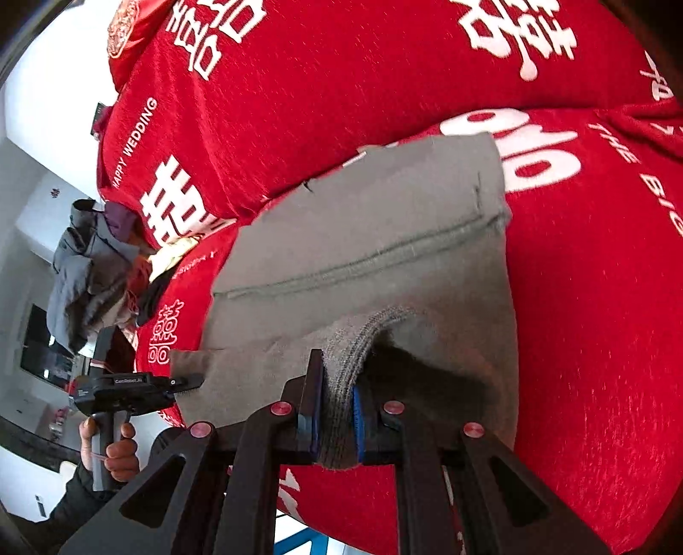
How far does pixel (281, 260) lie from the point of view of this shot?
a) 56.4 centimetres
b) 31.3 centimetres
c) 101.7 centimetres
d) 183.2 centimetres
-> b) 31.3 centimetres
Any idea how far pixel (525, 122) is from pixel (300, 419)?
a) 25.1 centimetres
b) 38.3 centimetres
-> b) 38.3 centimetres
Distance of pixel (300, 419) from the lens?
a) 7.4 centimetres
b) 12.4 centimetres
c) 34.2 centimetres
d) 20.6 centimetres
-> a) 7.4 centimetres
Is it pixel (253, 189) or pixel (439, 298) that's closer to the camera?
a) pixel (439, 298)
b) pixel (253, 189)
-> a) pixel (439, 298)
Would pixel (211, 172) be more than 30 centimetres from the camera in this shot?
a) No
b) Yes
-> b) Yes
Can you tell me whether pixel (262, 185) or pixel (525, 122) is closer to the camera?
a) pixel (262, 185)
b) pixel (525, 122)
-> b) pixel (525, 122)
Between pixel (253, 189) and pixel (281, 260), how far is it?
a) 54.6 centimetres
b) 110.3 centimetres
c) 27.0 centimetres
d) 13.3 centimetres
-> c) 27.0 centimetres
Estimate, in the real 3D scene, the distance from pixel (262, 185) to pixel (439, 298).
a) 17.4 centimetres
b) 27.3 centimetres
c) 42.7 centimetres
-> c) 42.7 centimetres
